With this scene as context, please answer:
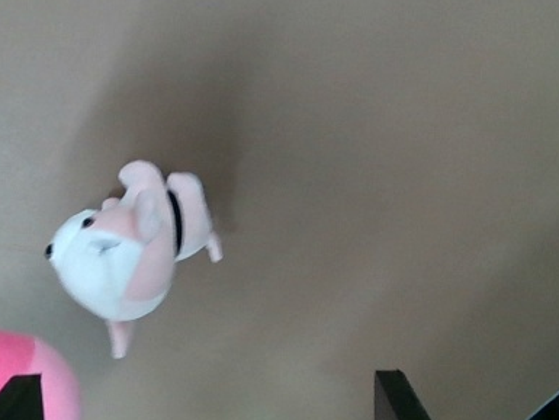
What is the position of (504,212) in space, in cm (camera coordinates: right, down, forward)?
(26.7, 0.3, 68.4)

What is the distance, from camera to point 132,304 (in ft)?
1.592

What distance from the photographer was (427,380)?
80.9 cm

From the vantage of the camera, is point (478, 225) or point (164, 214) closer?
point (164, 214)

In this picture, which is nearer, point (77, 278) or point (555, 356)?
point (77, 278)

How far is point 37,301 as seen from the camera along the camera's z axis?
674mm

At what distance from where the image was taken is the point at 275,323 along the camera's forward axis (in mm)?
729

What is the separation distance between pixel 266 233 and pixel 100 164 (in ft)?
0.668

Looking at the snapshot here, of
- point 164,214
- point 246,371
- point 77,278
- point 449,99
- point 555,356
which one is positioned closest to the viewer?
point 77,278

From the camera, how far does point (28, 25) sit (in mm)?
517

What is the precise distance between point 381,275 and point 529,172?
0.210 metres

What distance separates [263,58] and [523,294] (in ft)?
1.514

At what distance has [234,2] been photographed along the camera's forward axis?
530 millimetres

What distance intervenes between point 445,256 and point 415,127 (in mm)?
181

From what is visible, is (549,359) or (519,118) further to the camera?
(549,359)

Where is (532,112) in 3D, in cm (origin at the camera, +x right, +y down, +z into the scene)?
(27.5, -10.7, 62.3)

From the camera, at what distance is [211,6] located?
529 mm

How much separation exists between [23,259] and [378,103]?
44.0 centimetres

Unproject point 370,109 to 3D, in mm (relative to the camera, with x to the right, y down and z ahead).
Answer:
(97, -107, 600)

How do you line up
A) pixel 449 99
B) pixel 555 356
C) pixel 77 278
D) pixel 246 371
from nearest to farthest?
pixel 77 278, pixel 449 99, pixel 246 371, pixel 555 356

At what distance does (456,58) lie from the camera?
58.2 cm

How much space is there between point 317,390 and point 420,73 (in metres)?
0.453

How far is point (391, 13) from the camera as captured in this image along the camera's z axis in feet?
1.812
